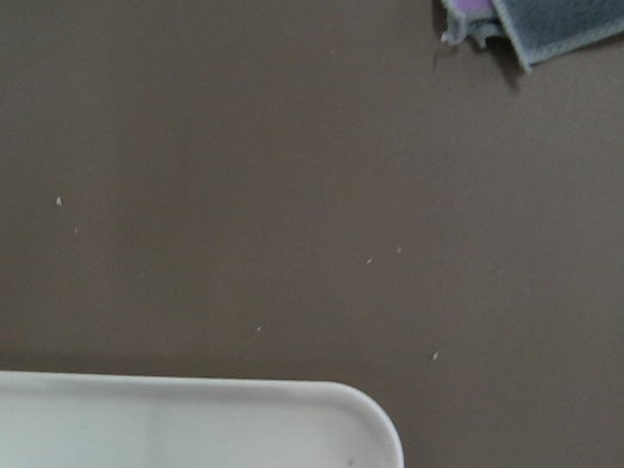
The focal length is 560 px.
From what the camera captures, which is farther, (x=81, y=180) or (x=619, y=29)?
(x=81, y=180)

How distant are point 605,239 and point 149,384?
22.4cm

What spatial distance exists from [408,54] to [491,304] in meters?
0.13

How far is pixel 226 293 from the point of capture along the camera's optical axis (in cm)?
27.4

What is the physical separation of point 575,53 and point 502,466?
0.20 meters

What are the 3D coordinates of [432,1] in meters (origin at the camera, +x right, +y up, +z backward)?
(0.061, 0.117, -0.285)

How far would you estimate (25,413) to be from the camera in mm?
277

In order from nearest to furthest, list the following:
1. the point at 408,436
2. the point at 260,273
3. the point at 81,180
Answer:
the point at 408,436 → the point at 260,273 → the point at 81,180

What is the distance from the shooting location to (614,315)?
0.25 metres

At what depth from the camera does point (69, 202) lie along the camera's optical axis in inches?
11.63

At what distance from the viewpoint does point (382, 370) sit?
0.844ft

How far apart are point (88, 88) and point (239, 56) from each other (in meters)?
0.09

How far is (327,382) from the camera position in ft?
0.85

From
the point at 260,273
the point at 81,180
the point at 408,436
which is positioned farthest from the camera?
the point at 81,180

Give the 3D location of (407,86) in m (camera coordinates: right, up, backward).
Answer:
(0.047, 0.073, -0.279)

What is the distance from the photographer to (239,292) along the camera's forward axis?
10.77 inches

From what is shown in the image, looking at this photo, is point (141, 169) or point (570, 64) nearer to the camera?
point (570, 64)

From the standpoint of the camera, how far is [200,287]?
0.28 meters

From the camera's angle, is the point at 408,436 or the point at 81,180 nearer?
the point at 408,436

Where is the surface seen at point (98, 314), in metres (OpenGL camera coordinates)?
(-0.109, -0.041, -0.282)

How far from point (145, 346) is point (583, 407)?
205mm

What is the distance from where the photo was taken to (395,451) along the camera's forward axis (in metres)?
0.24

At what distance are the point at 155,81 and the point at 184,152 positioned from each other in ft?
0.14
